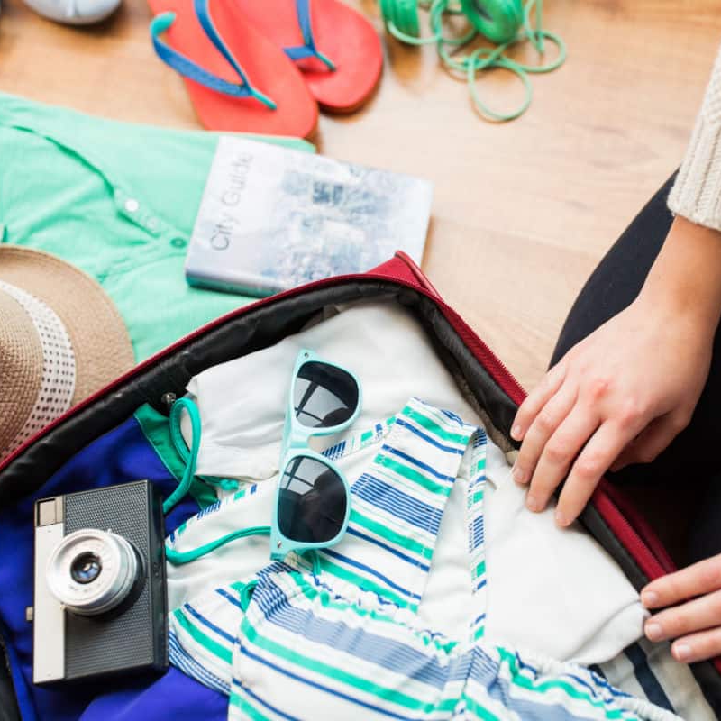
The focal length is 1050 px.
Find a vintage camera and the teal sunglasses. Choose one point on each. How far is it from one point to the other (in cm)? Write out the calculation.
Vintage camera: at (99, 585), depth ≈ 62.8 cm
Teal sunglasses: at (306, 468), depth ≈ 69.4 cm
Difference across the image ≈ 13.1 cm
Depth difference = 69.4 - 62.8 = 6.6 cm
Distance = √(difference across the image² + depth difference²) = √(13.1² + 6.6²) = 14.7 cm
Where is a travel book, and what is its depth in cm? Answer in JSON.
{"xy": [299, 220], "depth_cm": 92.3}
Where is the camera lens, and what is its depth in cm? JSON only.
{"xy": [93, 570], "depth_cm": 63.7}
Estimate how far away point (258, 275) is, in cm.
90.0
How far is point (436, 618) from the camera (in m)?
0.68
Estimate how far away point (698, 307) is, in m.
0.67
